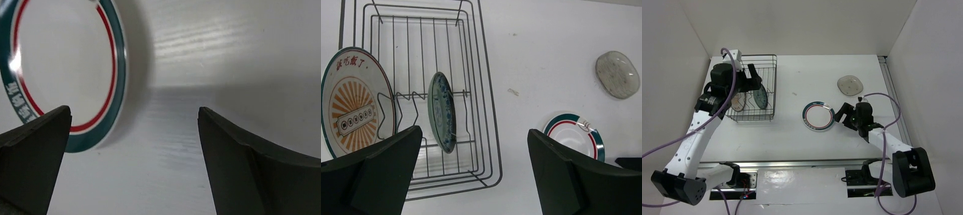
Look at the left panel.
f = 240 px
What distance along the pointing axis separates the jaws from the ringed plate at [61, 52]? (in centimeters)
8.2
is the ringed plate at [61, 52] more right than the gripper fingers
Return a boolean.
False
